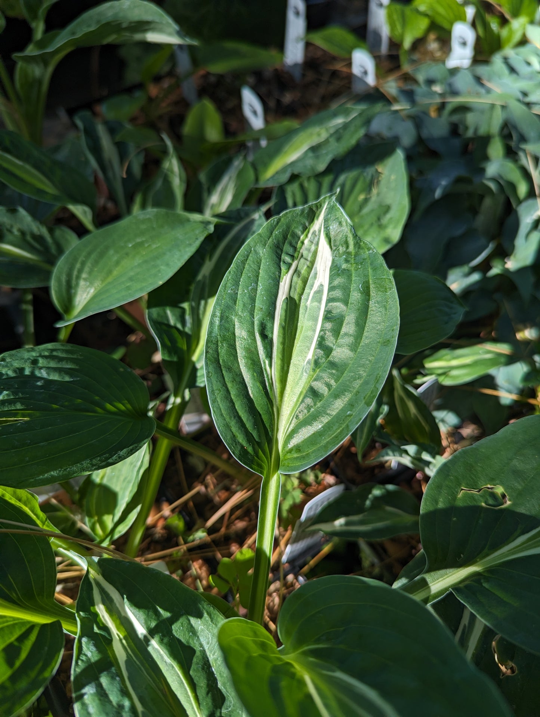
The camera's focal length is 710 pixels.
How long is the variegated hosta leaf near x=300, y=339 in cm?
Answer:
~14.4 centimetres.
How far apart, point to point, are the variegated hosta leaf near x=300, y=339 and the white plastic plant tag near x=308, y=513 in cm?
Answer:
~12.2 centimetres.
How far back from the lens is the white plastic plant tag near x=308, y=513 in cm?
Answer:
~42.7 centimetres.
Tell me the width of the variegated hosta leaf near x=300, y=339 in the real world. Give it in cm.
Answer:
~9.3 centimetres.
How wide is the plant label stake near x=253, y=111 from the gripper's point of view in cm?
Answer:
~1.9 centimetres.
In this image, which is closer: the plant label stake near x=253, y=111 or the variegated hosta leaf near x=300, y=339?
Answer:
The variegated hosta leaf.
